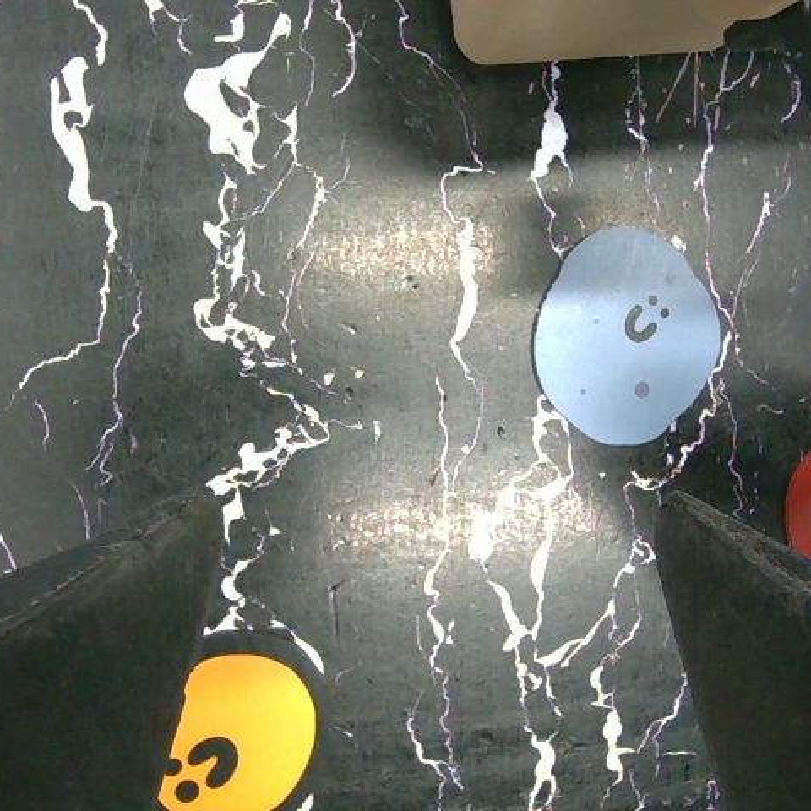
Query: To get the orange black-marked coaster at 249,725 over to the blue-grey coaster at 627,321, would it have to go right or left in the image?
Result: right
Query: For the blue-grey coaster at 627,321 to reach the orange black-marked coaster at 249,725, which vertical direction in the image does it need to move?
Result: down
